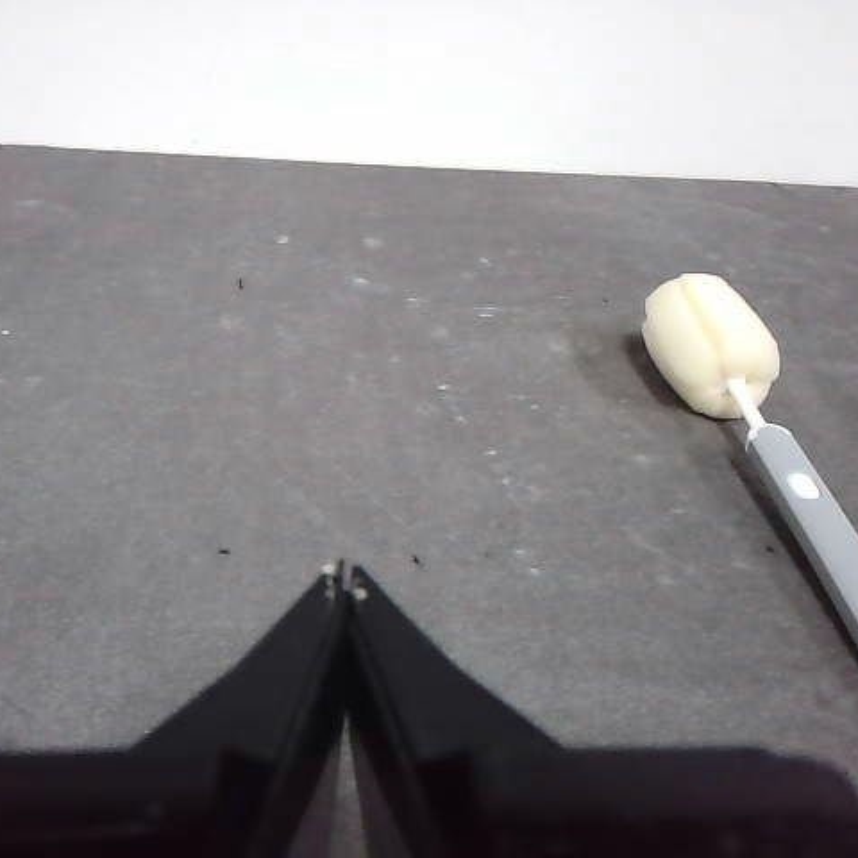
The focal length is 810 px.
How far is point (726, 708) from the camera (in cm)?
25.9
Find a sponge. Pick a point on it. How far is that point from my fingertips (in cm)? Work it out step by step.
Where the fingertips would meet: at (350, 625), depth ≈ 12.3 cm
Sponge: at (706, 338), depth ≈ 39.6 cm
Ahead = object depth − fingertip depth = 39.6 − 12.3 = 27.3 cm
Right of the fingertips ≈ 17.5 cm
Down from the fingertips ≈ -7.4 cm
Distance = √(ahead² + right² + down²) = √(27.3² + 17.5² + (-7.4)²) = 33.3 cm
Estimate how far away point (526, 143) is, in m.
0.738
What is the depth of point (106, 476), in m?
0.335
